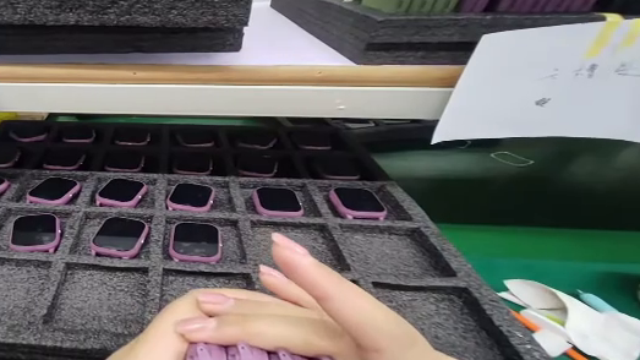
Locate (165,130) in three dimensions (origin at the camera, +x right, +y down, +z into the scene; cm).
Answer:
(-17.4, -8.1, 45.2)

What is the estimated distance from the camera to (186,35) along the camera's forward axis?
0.280 meters

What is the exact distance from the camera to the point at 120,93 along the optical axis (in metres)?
0.252

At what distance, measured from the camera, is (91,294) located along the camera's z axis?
0.228 meters

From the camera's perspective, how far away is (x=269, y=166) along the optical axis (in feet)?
1.385

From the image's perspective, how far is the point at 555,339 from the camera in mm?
422

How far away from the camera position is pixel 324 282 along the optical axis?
14.0cm

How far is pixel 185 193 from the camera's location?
34.2cm

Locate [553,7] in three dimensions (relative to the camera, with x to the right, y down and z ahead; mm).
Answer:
(133, -147, 346)

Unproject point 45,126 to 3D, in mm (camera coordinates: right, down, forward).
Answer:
(-317, -90, 400)

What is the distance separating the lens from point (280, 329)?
15.4 cm

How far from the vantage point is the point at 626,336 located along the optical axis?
0.460 metres
